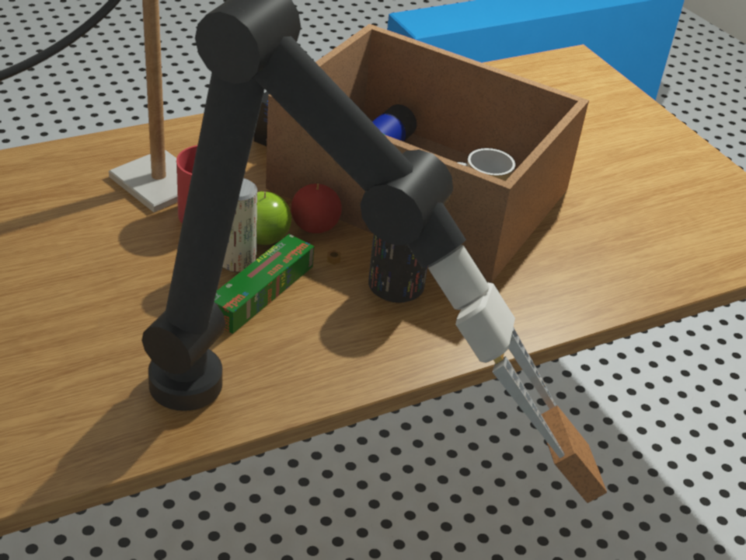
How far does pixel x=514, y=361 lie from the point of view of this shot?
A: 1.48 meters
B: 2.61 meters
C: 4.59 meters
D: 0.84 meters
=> A
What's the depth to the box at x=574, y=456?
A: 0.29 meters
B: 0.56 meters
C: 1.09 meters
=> C
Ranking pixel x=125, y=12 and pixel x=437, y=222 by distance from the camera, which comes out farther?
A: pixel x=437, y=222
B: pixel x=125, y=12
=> B
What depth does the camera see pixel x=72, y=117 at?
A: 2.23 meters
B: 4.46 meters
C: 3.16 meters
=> C
